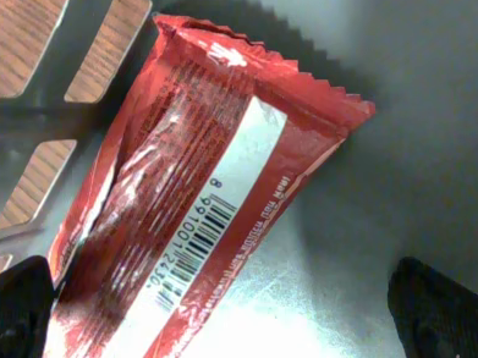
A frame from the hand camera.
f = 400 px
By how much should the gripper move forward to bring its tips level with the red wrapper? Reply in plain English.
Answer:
Roughly 1.0 centimetres ahead of the tips.
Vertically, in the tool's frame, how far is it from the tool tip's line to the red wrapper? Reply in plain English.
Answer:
Go 3.6 centimetres up.
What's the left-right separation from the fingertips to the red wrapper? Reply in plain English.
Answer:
Best guess: 0.3 centimetres to the right.
